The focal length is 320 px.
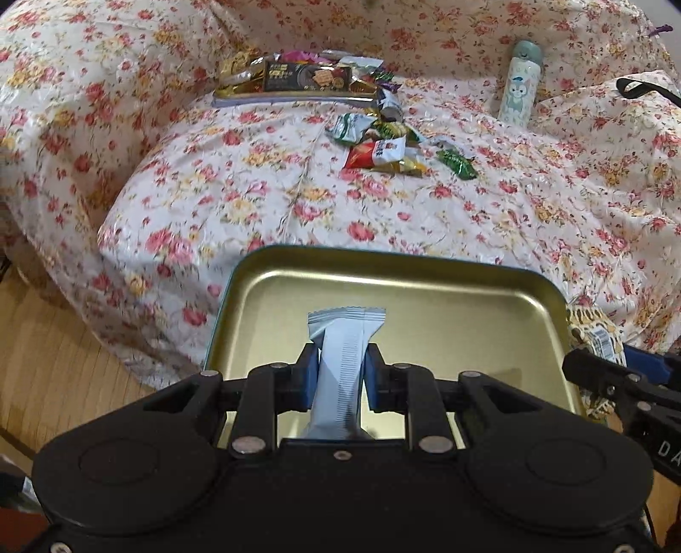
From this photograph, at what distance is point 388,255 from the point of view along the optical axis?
277 millimetres

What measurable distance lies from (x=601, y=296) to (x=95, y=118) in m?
0.66

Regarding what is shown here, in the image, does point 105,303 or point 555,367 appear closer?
point 555,367

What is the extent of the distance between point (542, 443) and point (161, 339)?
1.377ft

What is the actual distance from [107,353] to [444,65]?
118.8 centimetres

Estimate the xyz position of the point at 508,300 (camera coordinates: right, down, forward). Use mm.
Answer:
(168, 24, 292)

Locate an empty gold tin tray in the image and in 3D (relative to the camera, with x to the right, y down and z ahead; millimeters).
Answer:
(447, 306), at (95, 28, 281)

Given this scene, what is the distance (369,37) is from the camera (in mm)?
494

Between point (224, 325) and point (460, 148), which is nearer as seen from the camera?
point (224, 325)

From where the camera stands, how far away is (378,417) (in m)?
0.22

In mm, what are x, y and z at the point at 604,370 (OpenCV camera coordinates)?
(129, 46, 112)

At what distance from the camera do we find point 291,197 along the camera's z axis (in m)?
0.32

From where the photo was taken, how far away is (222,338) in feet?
0.74

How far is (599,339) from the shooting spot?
0.13 meters

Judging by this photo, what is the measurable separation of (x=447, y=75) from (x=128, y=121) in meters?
0.61

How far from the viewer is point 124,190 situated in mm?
306

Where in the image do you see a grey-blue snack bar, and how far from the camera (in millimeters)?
[342, 362], 144 millimeters

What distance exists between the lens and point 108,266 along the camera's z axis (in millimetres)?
281

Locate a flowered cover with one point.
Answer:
(255, 199)

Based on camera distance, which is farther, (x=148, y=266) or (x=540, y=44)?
(x=540, y=44)
